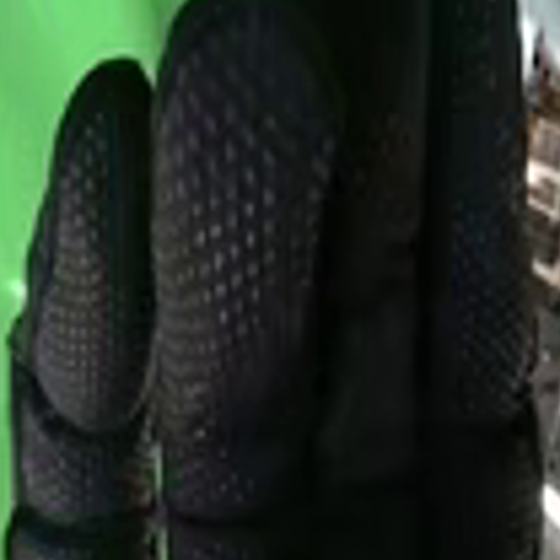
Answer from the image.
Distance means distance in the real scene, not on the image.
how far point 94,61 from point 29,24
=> 12.3 centimetres
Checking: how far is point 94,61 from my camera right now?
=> 118.3 centimetres from the camera.
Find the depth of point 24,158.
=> Estimated at 114.1 centimetres.
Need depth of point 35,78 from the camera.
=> It's about 112.4 centimetres away.
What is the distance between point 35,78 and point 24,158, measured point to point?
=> Looks like 8.6 centimetres.
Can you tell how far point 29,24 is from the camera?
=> 110.0 centimetres from the camera.
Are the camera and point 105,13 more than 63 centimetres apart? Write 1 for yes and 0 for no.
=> 1
